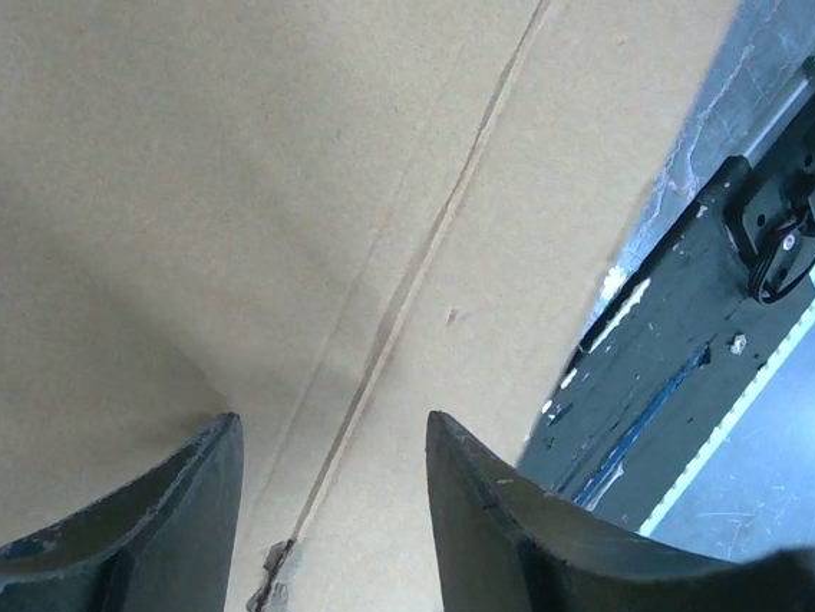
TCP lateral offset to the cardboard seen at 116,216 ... Left: 4.4 centimetres
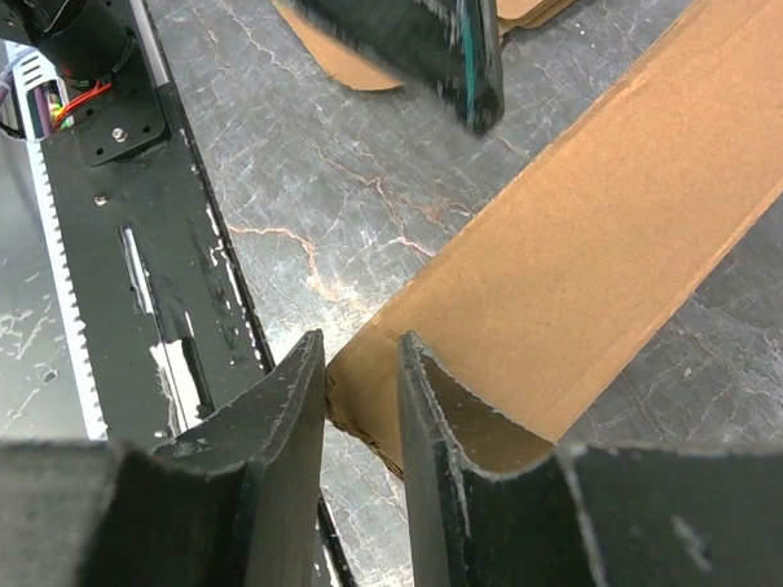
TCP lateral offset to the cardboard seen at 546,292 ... Right: 5.1 centimetres
